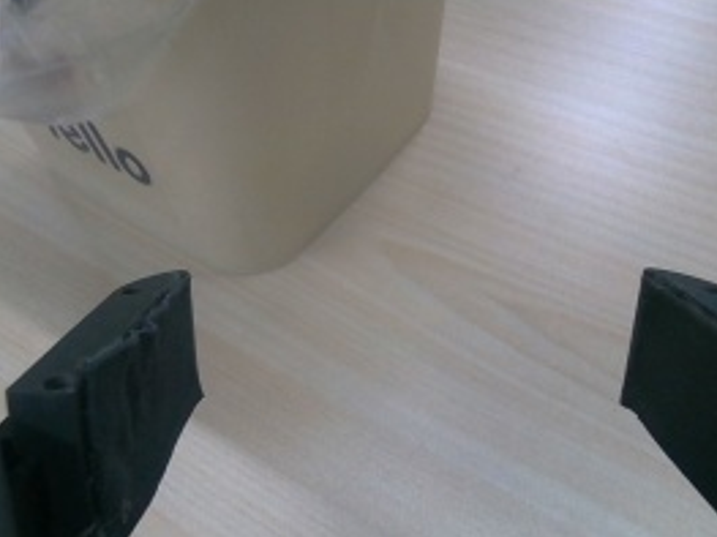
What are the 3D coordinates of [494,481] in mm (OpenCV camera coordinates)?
(40, 63, 175)

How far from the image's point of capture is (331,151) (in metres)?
0.21

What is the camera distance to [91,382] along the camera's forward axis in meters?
0.07

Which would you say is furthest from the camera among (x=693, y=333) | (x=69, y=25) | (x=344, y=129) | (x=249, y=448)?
(x=344, y=129)

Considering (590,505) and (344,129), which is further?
(344,129)

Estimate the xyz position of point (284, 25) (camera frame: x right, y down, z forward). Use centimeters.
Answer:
(-1.9, -6.4, 15.6)

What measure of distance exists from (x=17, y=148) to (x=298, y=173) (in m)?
0.16

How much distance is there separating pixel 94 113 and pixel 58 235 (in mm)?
106

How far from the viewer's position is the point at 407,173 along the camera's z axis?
0.831 ft

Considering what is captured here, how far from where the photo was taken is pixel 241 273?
0.728 ft

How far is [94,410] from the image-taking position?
0.07 m

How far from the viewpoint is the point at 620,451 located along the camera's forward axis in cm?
17.9

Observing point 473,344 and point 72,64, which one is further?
point 473,344

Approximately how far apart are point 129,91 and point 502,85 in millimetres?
195

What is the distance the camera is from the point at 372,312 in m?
0.21

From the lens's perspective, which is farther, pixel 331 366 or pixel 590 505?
pixel 331 366

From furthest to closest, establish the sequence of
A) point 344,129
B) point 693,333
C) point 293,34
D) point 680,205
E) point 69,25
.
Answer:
point 680,205
point 344,129
point 293,34
point 69,25
point 693,333

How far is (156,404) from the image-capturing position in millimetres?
81

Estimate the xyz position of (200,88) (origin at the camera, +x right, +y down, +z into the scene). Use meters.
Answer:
(-0.041, -0.047, 0.153)

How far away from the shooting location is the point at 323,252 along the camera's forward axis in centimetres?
22.9

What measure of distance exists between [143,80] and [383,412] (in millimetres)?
119

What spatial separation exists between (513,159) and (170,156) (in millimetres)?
147

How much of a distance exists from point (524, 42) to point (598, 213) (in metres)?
0.12
